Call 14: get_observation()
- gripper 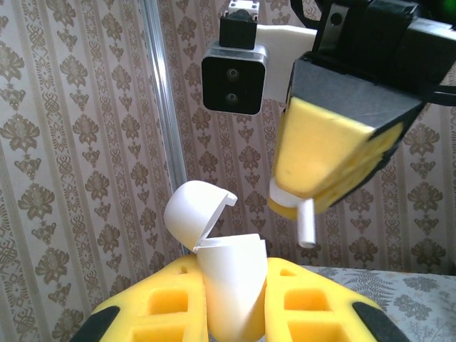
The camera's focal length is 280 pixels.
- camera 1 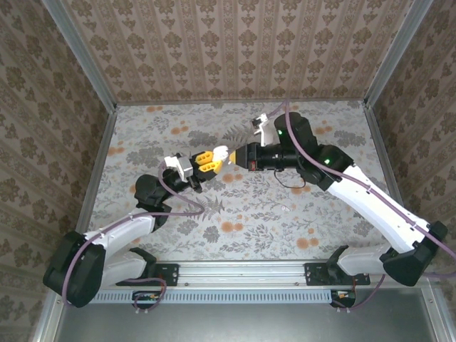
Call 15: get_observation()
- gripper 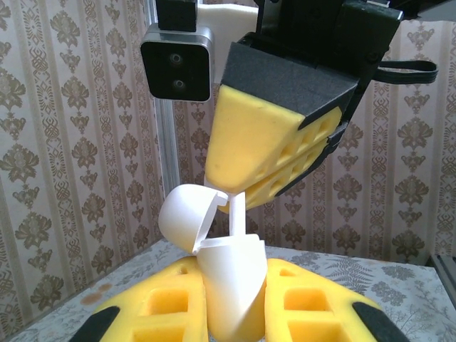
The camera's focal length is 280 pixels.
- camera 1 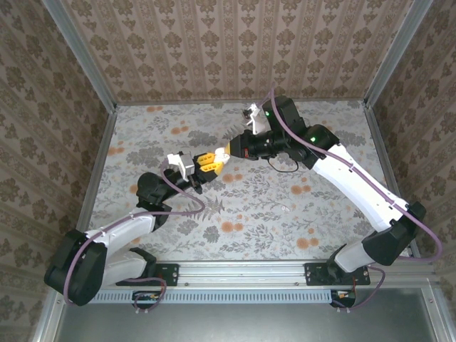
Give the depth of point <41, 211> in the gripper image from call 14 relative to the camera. 0.551 metres
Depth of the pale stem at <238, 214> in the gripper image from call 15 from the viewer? 0.101 metres
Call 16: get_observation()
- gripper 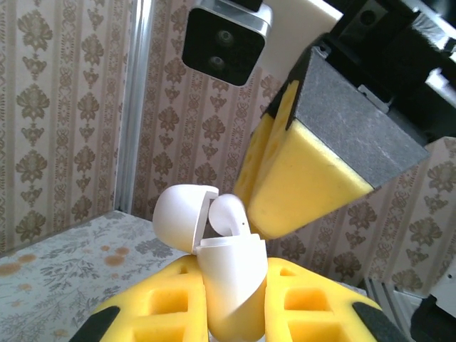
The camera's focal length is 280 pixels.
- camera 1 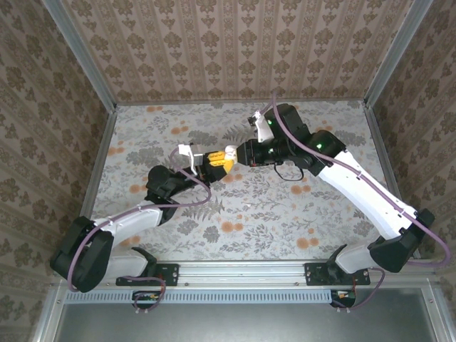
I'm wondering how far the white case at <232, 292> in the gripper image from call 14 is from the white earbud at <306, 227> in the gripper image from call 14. 0.042 metres
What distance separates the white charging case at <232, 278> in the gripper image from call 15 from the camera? 0.071 metres
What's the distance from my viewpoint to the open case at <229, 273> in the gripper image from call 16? 0.079 metres
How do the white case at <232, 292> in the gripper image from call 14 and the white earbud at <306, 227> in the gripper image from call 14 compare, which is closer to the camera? the white case
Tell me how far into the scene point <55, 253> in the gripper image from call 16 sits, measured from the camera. 0.569 metres
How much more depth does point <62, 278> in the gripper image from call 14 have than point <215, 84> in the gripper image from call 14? 0.398 metres
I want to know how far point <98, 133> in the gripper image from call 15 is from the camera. 0.679 metres
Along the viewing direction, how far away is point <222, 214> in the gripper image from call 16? 0.094 metres
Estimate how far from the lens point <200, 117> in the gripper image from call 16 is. 0.773 metres
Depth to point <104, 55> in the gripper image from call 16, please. 0.695 metres
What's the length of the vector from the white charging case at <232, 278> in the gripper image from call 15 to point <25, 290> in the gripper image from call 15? 0.644 metres
